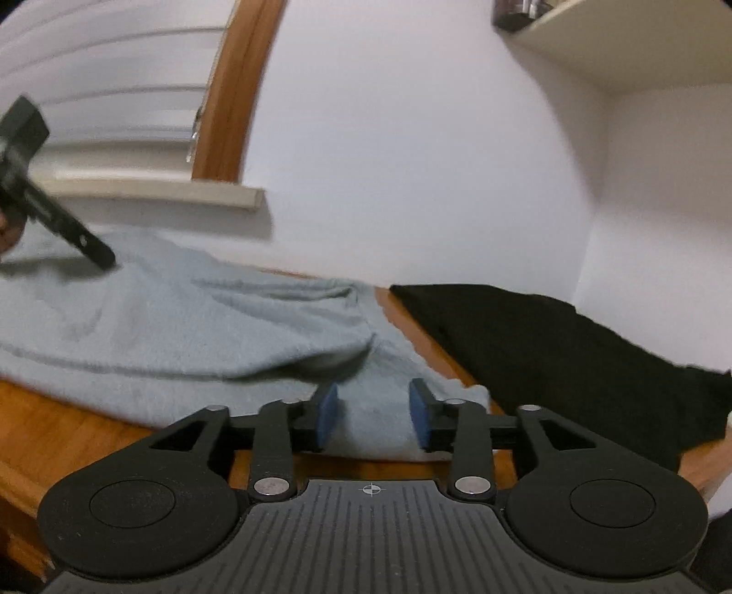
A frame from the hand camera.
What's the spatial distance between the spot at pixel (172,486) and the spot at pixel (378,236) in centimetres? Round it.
About 46 cm.
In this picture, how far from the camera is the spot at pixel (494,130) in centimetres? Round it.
About 46 cm.
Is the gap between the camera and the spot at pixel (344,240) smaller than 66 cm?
Yes.
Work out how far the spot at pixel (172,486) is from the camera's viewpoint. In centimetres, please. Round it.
About 5 cm.
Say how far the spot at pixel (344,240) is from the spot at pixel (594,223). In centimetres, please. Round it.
About 43 cm.
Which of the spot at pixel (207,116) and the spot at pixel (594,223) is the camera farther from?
The spot at pixel (594,223).
